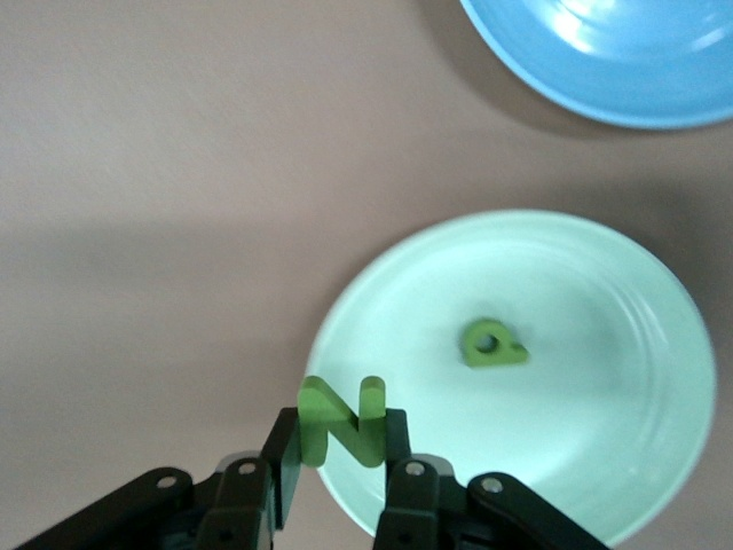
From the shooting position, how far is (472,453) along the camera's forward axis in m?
0.25

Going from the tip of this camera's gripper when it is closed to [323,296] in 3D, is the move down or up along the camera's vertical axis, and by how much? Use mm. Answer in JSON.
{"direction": "up", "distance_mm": 54}

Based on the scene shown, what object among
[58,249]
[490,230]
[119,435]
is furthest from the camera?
[119,435]

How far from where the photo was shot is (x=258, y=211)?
0.731ft

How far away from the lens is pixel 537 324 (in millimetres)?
229

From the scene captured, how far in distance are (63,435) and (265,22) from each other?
10.00 inches

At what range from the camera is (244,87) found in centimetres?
20.8

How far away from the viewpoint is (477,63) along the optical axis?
0.20 meters

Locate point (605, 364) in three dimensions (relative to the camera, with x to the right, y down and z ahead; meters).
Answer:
(0.125, 0.045, 0.234)

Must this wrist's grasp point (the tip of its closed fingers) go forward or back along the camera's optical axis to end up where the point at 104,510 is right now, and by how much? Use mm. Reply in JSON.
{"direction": "back", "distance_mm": 66}

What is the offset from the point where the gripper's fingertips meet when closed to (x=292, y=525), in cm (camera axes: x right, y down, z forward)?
(-3.7, 8.9, 10.7)

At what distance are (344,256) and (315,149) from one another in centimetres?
5.4

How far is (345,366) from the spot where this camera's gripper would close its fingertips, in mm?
63

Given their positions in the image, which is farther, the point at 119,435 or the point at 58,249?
the point at 119,435

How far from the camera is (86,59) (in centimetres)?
20.6

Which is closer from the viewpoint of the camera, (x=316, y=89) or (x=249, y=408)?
(x=316, y=89)

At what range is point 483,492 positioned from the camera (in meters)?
0.11

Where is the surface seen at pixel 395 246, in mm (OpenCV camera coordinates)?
(13, -17, 225)

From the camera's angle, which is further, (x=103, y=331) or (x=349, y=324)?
(x=103, y=331)

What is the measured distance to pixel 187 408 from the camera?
0.25 m

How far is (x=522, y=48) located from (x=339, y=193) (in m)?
0.10

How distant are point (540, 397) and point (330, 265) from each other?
5.27 inches

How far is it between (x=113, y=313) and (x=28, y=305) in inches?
1.84

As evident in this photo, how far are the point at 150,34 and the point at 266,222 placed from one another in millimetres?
100

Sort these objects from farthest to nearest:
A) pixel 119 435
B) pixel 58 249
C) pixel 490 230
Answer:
pixel 119 435 > pixel 58 249 > pixel 490 230

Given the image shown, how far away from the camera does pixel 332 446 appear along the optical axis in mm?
227

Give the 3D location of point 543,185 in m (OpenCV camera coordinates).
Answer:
(0.085, -0.046, 0.216)
